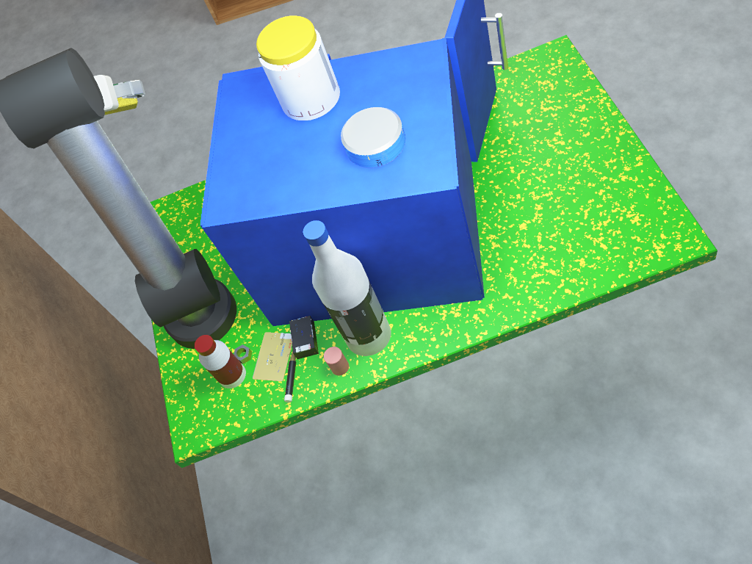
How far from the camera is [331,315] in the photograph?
1.185m

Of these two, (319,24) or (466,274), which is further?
(319,24)

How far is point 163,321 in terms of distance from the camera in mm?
1284

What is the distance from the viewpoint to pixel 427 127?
1.106m

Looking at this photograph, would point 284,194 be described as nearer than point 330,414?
Yes

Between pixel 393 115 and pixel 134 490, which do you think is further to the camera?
pixel 134 490

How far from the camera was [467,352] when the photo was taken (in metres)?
1.256

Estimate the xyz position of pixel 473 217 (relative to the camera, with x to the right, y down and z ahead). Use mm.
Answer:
(154, -103, 1269)

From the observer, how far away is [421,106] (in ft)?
3.702

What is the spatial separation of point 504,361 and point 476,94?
0.776 metres

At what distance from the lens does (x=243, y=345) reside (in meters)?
1.326

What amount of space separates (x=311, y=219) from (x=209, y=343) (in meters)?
0.274

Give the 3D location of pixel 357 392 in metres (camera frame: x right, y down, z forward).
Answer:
(-0.029, 0.173, 1.254)

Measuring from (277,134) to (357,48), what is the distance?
156.1cm

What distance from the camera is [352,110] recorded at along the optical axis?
1.156m

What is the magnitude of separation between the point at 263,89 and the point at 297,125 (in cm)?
10.5

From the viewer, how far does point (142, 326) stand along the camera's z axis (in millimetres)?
2236
